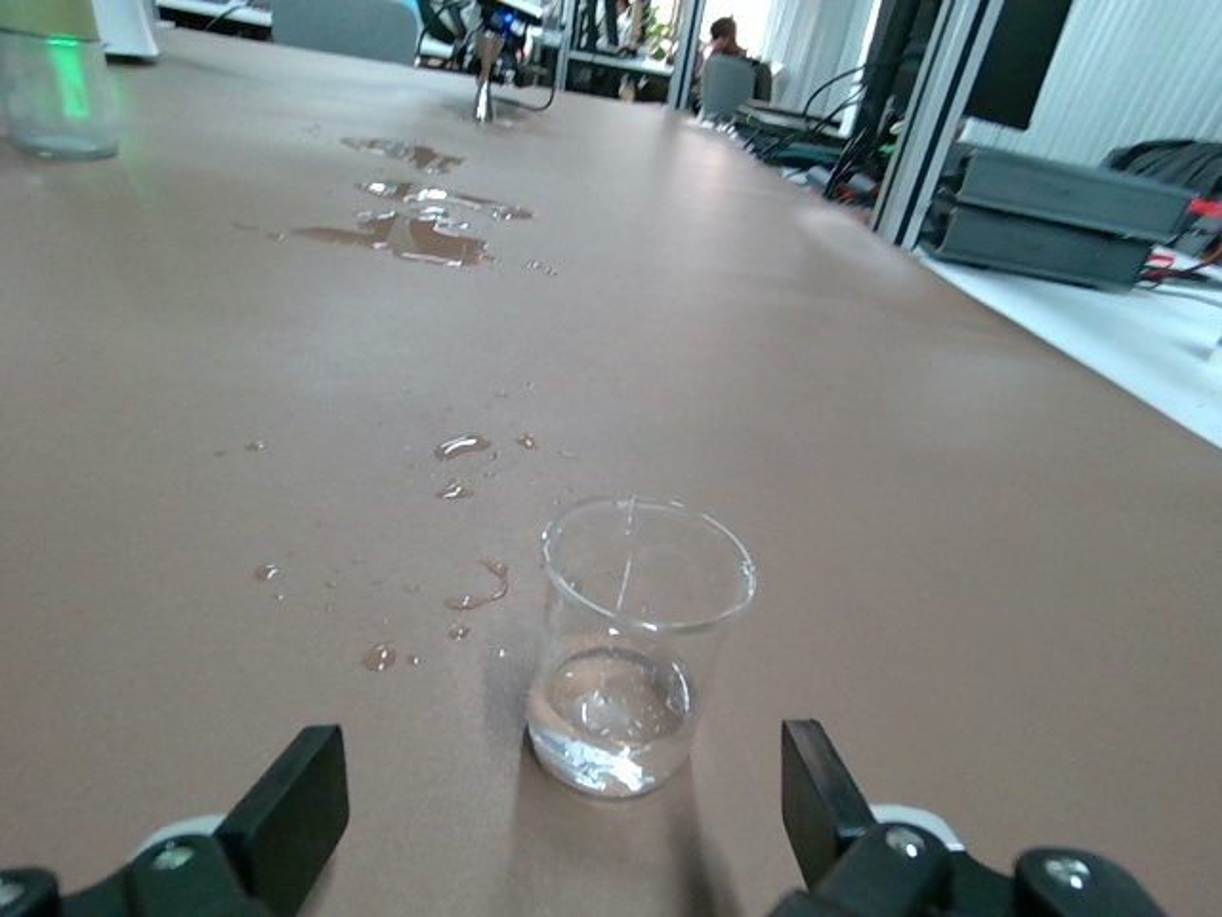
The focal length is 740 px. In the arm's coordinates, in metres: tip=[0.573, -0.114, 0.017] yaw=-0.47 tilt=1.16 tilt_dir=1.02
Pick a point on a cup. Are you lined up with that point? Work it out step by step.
Cup: pixel (564, 774)
Where the gripper would land if lowered vertically: (548, 819)
Gap right in the picture ≈ 0.004 m
Gap up in the picture ≈ 0.011 m
Picture right, in the arm's axes = (cos(yaw), sin(yaw)) = (cos(-0.47), sin(-0.47)) = (0.892, -0.453)
Picture up, in the arm's axes = (-sin(yaw), cos(yaw)) = (0.453, 0.892)
Move = gap right × picture right + gap up × picture up = 0.004 × (0.892, -0.453) + 0.011 × (0.453, 0.892) = (0.009, 0.008) m
Target = tip + move = (0.573, -0.114) + (0.009, 0.008) = (0.582, -0.106) m
Distance to move = √(0.009² + 0.008²) = 0.012 m
Lined up (within 0.02 m)? 0.012 < 0.02, so yes
